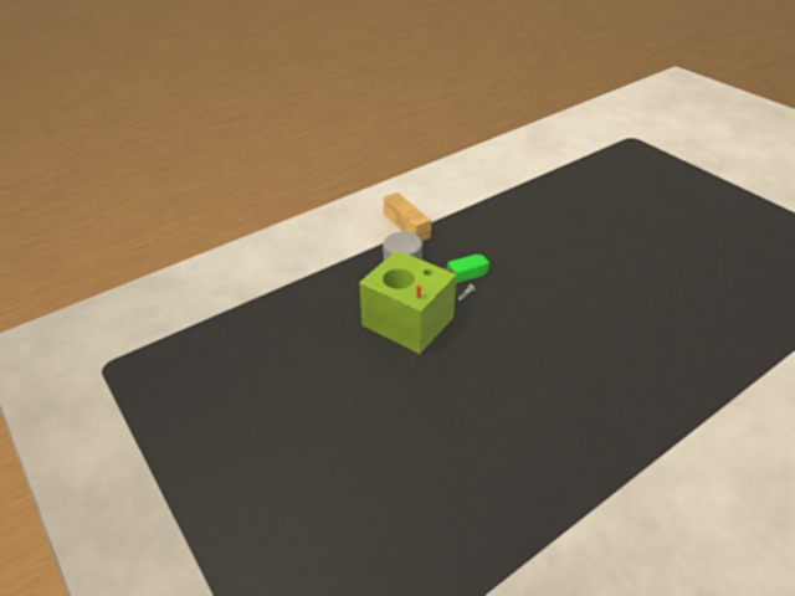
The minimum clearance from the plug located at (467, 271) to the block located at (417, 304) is 29 millimetres.
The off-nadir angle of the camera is 49 degrees.
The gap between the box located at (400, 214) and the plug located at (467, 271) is 55 millimetres.
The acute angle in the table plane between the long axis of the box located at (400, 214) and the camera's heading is 32 degrees.
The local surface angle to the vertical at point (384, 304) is 0 degrees.
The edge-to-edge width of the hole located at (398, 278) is 27 millimetres.
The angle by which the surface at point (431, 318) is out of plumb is 0 degrees.
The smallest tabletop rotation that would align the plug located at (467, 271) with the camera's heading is 67 degrees.
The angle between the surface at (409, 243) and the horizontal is 1 degree.
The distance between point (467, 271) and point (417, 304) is 107 millimetres.
